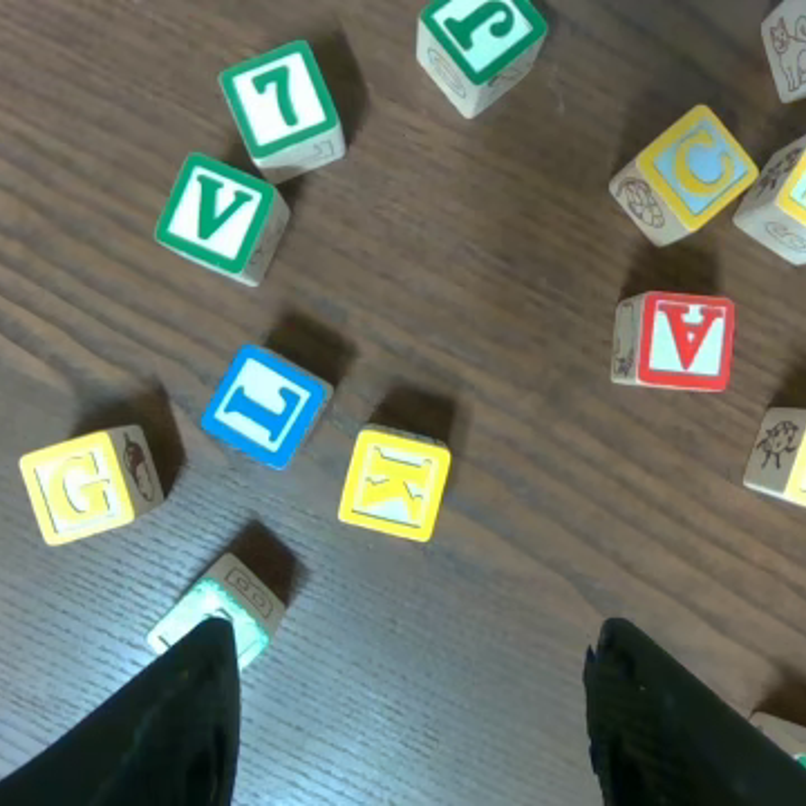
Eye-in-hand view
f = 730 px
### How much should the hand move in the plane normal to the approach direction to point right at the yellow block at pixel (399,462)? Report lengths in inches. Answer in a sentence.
Move 0.1 inches left and 1.7 inches down.

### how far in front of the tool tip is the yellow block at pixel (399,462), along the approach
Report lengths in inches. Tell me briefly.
4.9 inches along the approach axis.

